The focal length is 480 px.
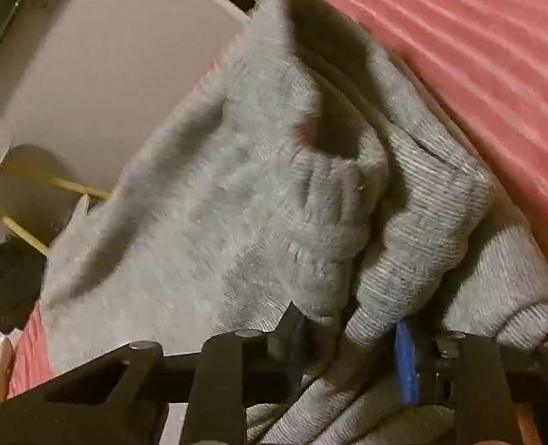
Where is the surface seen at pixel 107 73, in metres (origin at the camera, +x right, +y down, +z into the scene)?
(-0.730, -0.621, 1.928)

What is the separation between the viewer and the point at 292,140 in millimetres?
136

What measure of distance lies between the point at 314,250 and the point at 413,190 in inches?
1.23

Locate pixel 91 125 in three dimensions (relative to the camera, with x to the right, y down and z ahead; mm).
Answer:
(-833, -423, 2048)

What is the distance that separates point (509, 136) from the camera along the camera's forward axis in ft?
0.62

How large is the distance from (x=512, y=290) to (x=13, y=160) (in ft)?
7.76

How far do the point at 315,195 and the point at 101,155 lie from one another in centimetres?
219.4

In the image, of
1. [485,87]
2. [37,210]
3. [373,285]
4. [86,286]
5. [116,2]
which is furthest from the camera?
[37,210]

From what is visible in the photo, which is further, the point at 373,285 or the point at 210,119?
the point at 210,119

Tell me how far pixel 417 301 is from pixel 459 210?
2.8 cm

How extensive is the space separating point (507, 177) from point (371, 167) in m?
0.09

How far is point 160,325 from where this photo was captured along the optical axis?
0.27 meters

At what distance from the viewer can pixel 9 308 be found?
77.19 inches

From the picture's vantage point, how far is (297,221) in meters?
0.13

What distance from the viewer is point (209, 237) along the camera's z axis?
0.820 ft

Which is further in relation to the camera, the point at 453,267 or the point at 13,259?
the point at 13,259

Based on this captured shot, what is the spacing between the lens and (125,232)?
317mm

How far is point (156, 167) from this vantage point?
28.1 cm

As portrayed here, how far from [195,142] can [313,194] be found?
15.3cm

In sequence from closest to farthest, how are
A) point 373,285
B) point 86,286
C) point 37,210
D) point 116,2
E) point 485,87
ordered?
1. point 373,285
2. point 485,87
3. point 86,286
4. point 116,2
5. point 37,210

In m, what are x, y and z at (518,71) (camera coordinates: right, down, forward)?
(0.112, -0.071, 0.197)

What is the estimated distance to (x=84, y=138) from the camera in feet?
6.82

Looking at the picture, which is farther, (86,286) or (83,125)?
(83,125)
